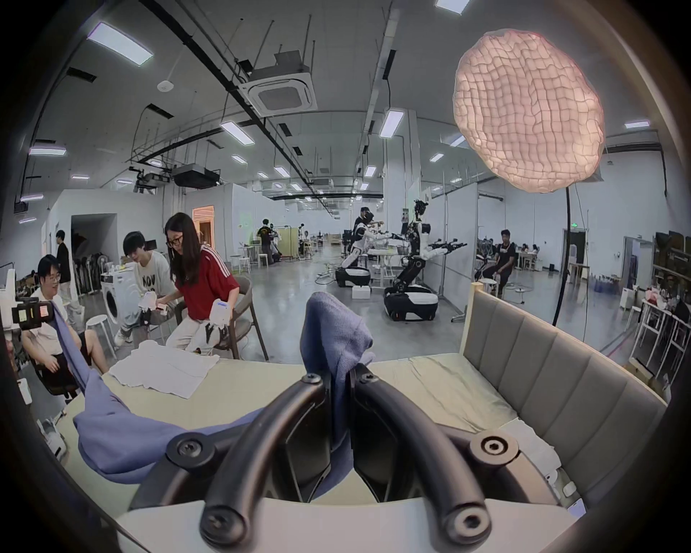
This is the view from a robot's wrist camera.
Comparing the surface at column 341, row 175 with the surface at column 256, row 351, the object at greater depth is the surface at column 341, row 175.
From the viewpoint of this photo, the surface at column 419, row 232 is two hundred twenty-three centimetres away.
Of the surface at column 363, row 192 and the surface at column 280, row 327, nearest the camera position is the surface at column 280, row 327.
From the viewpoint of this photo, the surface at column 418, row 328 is two hundred twenty-four centimetres away.
